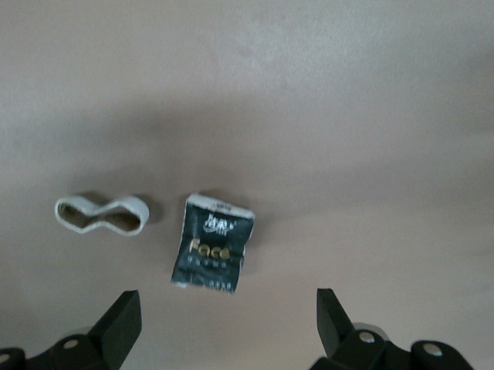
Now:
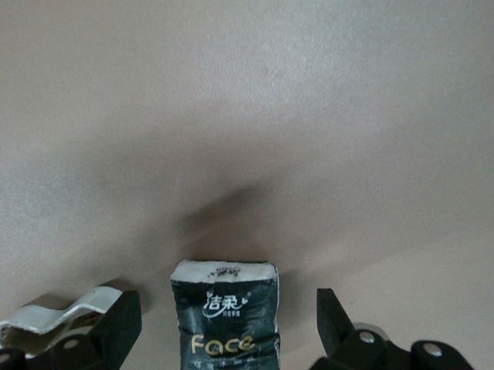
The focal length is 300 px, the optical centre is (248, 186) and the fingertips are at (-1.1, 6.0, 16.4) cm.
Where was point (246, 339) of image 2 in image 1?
[225, 251]
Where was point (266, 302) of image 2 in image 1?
[244, 232]
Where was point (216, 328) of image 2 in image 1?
[209, 239]
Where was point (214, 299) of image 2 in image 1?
[212, 220]
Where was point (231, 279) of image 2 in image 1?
[226, 211]
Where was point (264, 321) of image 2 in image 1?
[239, 243]
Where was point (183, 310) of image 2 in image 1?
[190, 222]
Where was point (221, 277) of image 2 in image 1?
[219, 208]
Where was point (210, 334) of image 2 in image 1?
[204, 242]
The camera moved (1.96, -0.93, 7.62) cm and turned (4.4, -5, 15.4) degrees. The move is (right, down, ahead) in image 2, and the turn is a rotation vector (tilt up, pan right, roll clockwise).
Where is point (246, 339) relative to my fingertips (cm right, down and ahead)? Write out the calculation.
Match in image 1: (225, 251)
Lens distortion: small
With the camera's turn undone = (225, 251) rotated by (-4.4, 5, -15.4) degrees = (272, 276)
Disparity in y = 276 − 339 = -63 px
Pixels from centre = 276 − 186 = 90 px
Depth = (focal length × move down − pixels from centre × move ahead) / disparity = (300 × (-0.93) − 90 × 7.62) / (-63) = (-279 − 685.8) / (-63) = -964.8 / (-63) = 15.3 cm
Right of the camera = (x − centre x) × depth / focal length = (246 − 248) × 15.3 / 300 = -0.1 cm
Down from the camera = (y − centre y) × depth / focal length = (339 − 186) × 15.3 / 300 = 7.8 cm
Offset = (right, down, depth) − fingertips = (-0.1, 7.8, 15.3) − (-1.1, 6.0, 16.4) = (1.0, 1.8, -1.1) cm
Would the fingertips close on that exact spot? maybe
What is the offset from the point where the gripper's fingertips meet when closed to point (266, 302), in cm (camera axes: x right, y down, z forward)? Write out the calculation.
Match in image 1: (244, 232)
Lens distortion: small
With the camera's turn undone = (244, 232) rotated by (-4.4, 5, -15.4) degrees = (286, 252)
Disparity in y = 252 − 302 = -50 px
Pixels from centre = 252 − 186 = 66 px
Depth = (focal length × move down − pixels from centre × move ahead) / disparity = (300 × (-0.93) − 66 × 7.62) / (-50) = (-279 − 502.92) / (-50) = -781.92 / (-50) = 15.6 cm
Right of the camera = (x − centre x) × depth / focal length = (266 − 248) × 15.6 / 300 = 0.9 cm
Down from the camera = (y − centre y) × depth / focal length = (302 − 186) × 15.6 / 300 = 6.0 cm
Offset = (right, down, depth) − fingertips = (0.9, 6.0, 15.6) − (-1.1, 6.0, 16.4) = (2.0, 0.0, -0.8) cm
Would the fingertips close on that exact spot? maybe
